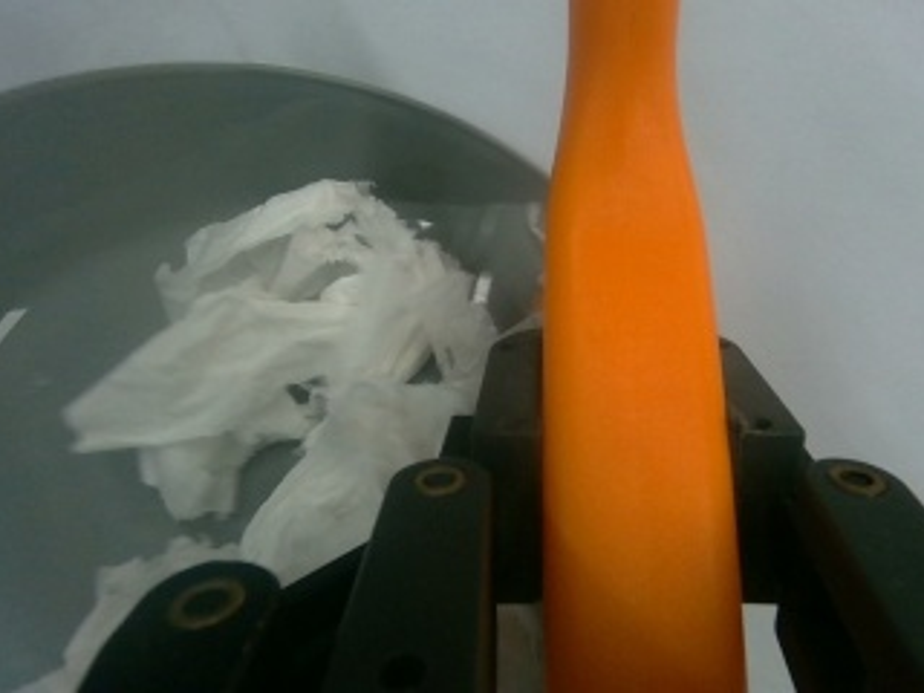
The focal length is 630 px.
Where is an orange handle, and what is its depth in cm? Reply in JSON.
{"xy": [642, 529], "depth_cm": 7.2}
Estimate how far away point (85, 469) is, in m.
0.14
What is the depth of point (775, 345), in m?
0.16
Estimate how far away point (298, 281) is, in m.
0.15
